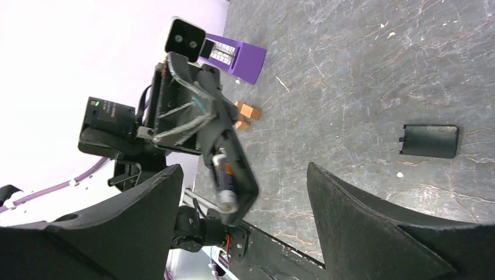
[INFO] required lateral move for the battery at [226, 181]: Left.
